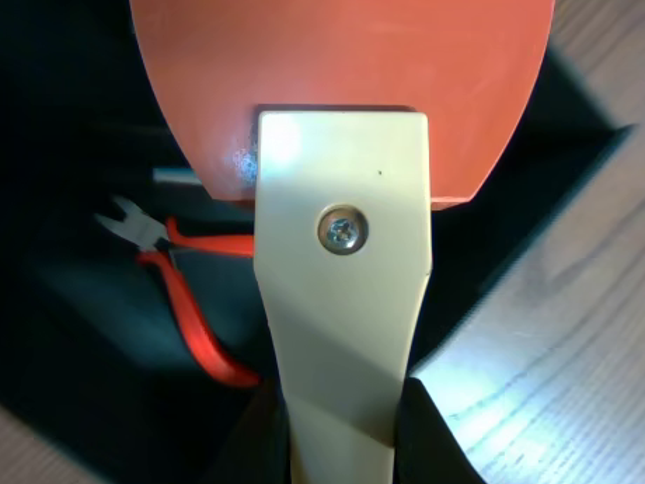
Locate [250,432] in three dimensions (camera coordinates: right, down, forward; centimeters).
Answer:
(-1.1, 2.9, 7.0)

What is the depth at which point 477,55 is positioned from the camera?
8.2 centimetres

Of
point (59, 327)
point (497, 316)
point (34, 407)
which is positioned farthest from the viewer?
point (497, 316)

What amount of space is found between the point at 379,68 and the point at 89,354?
0.569 ft

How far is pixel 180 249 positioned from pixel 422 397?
0.149 meters

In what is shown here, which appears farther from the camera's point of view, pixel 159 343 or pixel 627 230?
pixel 627 230

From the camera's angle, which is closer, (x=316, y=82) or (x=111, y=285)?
(x=316, y=82)

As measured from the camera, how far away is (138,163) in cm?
20.2

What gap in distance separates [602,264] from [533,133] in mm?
97

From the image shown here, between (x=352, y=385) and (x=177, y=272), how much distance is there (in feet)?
0.469

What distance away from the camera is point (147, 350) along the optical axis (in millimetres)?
206

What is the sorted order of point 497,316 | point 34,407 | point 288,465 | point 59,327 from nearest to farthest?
point 288,465
point 34,407
point 59,327
point 497,316

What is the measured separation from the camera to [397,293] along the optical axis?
0.077 m

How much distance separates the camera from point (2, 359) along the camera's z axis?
5.68 inches

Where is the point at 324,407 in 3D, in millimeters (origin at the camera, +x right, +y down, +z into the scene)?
(0, 29, 80)

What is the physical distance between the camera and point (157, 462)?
0.161 meters

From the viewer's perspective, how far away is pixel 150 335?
206 millimetres

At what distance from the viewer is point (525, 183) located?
18.5cm

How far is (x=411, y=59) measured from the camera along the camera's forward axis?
0.268ft

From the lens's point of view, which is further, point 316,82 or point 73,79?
point 73,79

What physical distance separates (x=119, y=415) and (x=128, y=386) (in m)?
0.026

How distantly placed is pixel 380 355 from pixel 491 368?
178mm

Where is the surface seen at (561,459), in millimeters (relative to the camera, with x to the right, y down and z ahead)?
(129, 117, 236)
